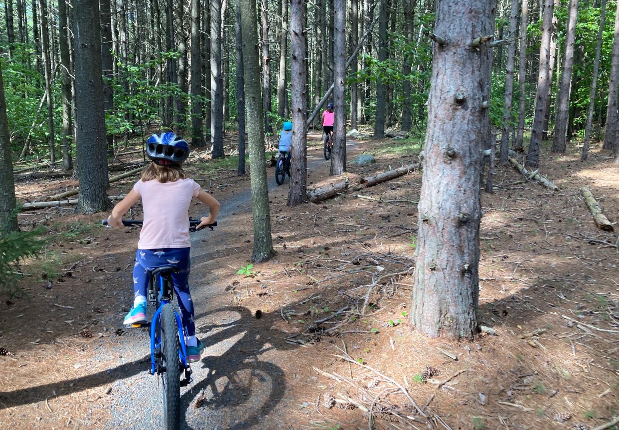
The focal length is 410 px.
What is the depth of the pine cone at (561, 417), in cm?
318.6
